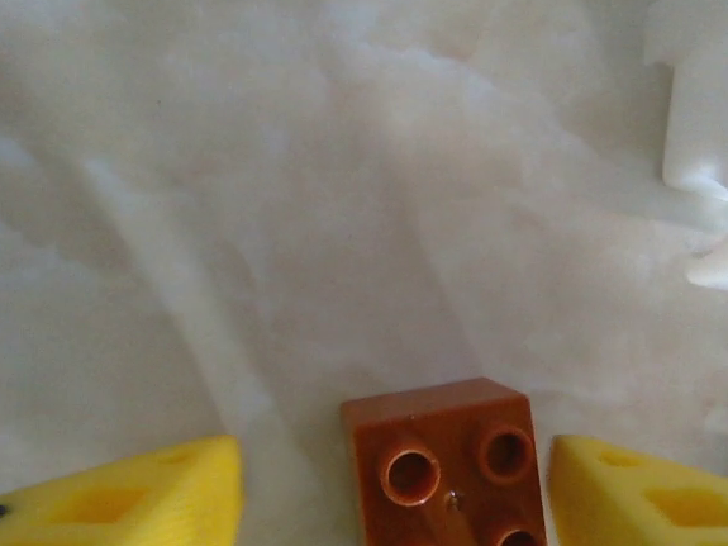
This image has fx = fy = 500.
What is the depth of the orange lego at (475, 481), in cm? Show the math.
Actual size ≈ 3.0 cm
Endpoints: (360, 500), (538, 471)
Apparent size = √((538 - 360)² + (500 - 471)²) = 180 px
Distance from the camera = focal length × actual size / apparent size = 500 × 3.0 / 180 = 8.3 cm
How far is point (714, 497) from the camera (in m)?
0.068
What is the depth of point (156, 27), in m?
0.095
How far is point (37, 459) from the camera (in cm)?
8.7
